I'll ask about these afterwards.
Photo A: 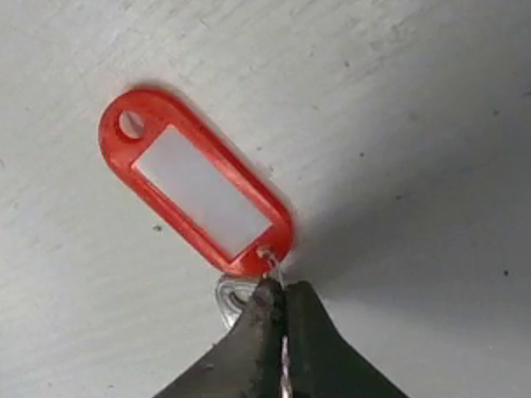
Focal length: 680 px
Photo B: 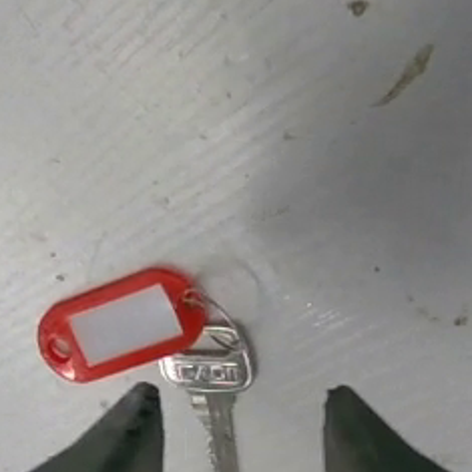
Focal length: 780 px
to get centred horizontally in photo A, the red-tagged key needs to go right.
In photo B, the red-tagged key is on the left.
